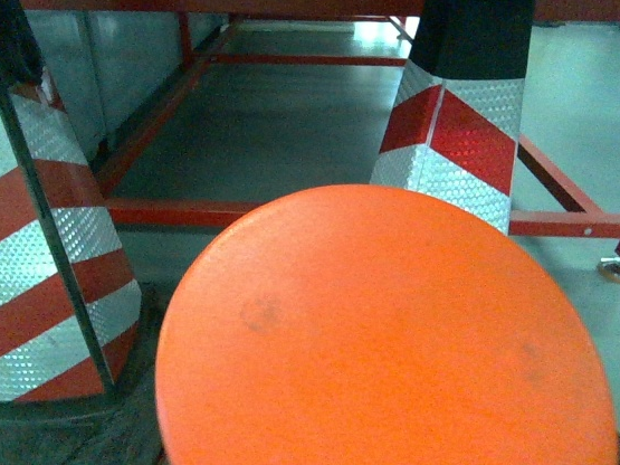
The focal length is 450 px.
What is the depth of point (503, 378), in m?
0.08
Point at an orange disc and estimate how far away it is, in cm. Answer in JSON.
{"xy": [360, 324], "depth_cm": 8.3}
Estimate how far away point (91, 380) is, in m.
0.59
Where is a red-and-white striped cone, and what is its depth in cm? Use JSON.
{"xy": [449, 146], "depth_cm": 49.8}
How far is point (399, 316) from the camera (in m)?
0.09
